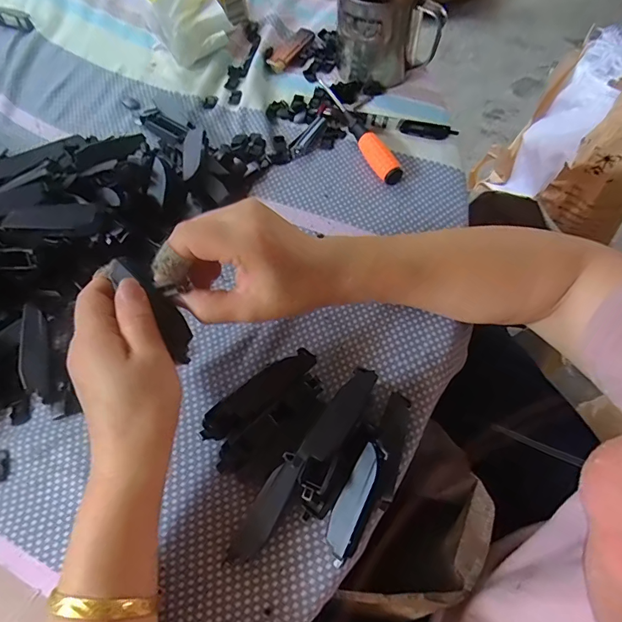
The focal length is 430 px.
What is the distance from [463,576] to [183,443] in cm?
27.5

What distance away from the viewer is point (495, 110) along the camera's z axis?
1732mm

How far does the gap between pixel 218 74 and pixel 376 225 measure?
0.282 m

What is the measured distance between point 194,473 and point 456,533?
0.868ft

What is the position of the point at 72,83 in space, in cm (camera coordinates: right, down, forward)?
(-28.5, -27.2, 51.8)

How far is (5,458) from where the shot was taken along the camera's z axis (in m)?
0.302

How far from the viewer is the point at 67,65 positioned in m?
0.535

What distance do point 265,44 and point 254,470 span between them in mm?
477

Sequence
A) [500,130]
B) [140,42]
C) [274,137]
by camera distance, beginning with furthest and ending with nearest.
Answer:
1. [500,130]
2. [140,42]
3. [274,137]

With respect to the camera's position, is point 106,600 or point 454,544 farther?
point 454,544

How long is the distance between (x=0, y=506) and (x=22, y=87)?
0.478 metres

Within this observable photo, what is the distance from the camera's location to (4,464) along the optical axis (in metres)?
0.301

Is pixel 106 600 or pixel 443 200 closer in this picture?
pixel 106 600

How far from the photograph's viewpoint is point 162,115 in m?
0.462

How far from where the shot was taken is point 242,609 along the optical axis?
25.6 cm

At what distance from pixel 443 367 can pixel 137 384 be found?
214 millimetres

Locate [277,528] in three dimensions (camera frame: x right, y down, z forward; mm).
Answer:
(-22, 140, 277)

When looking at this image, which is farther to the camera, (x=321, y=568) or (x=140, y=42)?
(x=140, y=42)

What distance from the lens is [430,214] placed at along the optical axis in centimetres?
39.4

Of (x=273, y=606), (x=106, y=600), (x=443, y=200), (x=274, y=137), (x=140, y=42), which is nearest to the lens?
(x=106, y=600)

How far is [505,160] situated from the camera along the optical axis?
3.587ft

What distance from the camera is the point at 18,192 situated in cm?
32.8

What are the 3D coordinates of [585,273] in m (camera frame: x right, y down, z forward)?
(0.199, -0.027, 0.313)
